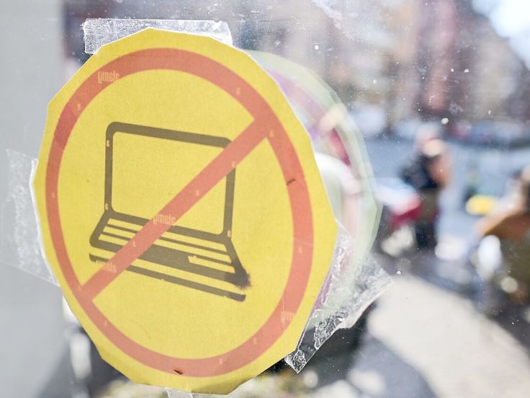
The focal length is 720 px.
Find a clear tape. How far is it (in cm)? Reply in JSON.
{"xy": [130, 27], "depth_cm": 26.5}
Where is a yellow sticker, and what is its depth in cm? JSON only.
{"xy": [181, 211], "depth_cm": 26.5}
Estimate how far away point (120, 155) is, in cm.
27.3
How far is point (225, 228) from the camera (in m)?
0.259
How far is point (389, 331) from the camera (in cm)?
24.3
